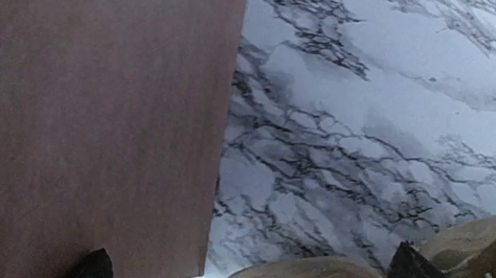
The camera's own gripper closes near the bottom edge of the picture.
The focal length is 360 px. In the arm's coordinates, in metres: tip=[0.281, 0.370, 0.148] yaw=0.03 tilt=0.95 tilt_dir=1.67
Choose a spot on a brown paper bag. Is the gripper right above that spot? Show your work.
Brown paper bag: at (52, 178)
Spot straight below the gripper: (267, 272)
Error right in the image ≈ -0.046 m
Error up in the image ≈ 0.020 m
Image right, in the arm's axes = (cos(yaw), sin(yaw)) = (cos(0.03), sin(0.03)) = (1.000, 0.030)
Image up, in the arm's axes = (-sin(yaw), cos(yaw)) = (-0.030, 1.000)
Move = error right × image right + error up × image up = -0.046 × (1.000, 0.030) + 0.020 × (-0.030, 1.000) = (-0.047, 0.019) m
Goal = tip + move = (0.281, 0.370) + (-0.047, 0.019) = (0.234, 0.389) m
Distance to move = √((-0.047)² + 0.019²) = 0.051 m
Lined up (within 0.02 m)? 0.051 ≥ 0.02, so no
